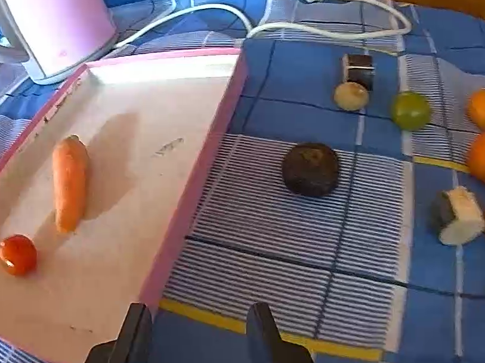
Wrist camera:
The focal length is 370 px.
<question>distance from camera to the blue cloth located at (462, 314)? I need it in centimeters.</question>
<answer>Roughly 15.7 centimeters from the viewpoint.</answer>
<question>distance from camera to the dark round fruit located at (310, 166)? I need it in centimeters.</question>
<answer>Roughly 22.5 centimeters from the viewpoint.</answer>
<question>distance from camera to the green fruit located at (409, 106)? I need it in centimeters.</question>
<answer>Roughly 24.1 centimeters from the viewpoint.</answer>
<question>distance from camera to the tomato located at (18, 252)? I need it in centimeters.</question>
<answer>Roughly 22.7 centimeters from the viewpoint.</answer>
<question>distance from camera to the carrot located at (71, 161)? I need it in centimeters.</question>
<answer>Roughly 26.8 centimeters from the viewpoint.</answer>
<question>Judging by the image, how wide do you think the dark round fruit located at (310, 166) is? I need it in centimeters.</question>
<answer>That'd be about 3.8 centimeters.</answer>
